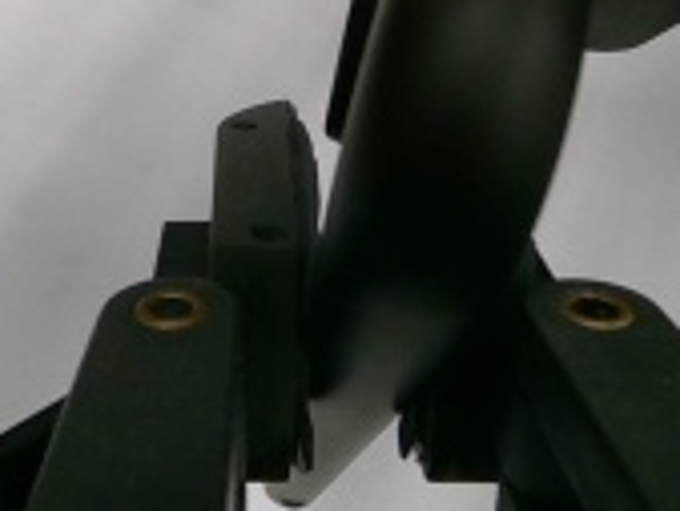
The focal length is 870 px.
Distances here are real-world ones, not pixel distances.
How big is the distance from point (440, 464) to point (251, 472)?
20mm

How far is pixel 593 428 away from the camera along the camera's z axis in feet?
0.22

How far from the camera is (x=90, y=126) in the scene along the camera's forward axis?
10.32 inches

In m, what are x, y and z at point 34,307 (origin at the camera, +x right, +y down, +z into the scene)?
(-0.086, 0.015, 0.240)

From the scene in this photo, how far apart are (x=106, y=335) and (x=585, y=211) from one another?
0.26 m

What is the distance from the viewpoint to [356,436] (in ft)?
0.31

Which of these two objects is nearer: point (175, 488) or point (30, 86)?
point (175, 488)

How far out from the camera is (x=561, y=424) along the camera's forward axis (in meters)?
0.07

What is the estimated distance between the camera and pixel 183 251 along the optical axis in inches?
3.76

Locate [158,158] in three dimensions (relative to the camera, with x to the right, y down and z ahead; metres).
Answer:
(-0.056, -0.030, 0.265)

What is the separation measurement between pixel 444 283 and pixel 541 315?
0.049ft

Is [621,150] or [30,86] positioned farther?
[621,150]

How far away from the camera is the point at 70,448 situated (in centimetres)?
6.1

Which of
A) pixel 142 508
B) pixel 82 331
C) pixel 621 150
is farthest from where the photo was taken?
pixel 621 150

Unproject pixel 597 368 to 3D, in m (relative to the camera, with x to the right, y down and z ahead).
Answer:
(0.020, 0.009, 0.072)

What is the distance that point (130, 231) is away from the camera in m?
0.26

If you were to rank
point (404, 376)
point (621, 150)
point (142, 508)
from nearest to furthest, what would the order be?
point (142, 508), point (404, 376), point (621, 150)

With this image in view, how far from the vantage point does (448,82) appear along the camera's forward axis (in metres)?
0.06

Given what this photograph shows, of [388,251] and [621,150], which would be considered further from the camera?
[621,150]

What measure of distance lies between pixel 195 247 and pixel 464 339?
0.03 metres

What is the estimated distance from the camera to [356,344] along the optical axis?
0.08m

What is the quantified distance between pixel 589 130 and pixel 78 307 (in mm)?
189
